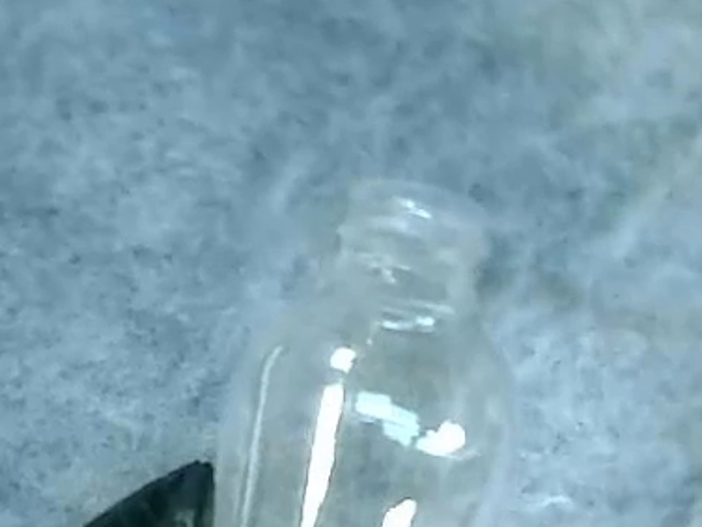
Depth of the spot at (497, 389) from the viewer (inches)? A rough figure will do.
Roughly 5 in from the viewpoint.

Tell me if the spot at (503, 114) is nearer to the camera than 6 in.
yes

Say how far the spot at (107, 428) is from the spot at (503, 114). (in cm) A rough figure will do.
8 cm

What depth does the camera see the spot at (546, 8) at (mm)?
115 mm, roughly.

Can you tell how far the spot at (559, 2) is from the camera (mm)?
115 mm from the camera.

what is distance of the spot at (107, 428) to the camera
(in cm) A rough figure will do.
14 cm, roughly.

